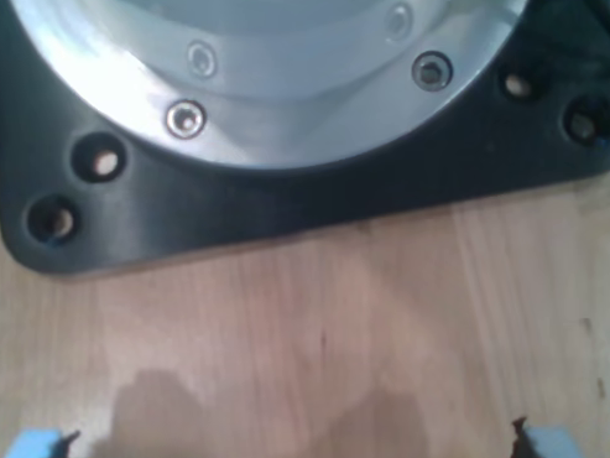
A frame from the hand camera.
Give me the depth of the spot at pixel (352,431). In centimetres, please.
16.8
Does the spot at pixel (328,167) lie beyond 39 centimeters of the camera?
nope
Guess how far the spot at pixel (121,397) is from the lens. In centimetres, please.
17.1
